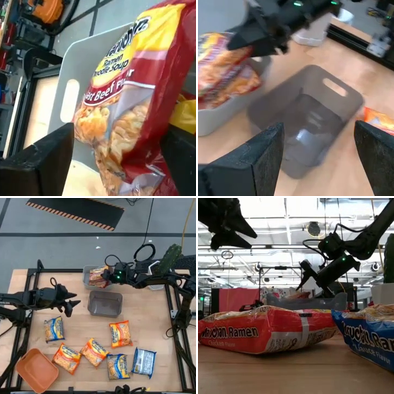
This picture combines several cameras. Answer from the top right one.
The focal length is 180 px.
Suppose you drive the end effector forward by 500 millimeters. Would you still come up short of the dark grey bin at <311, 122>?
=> No.
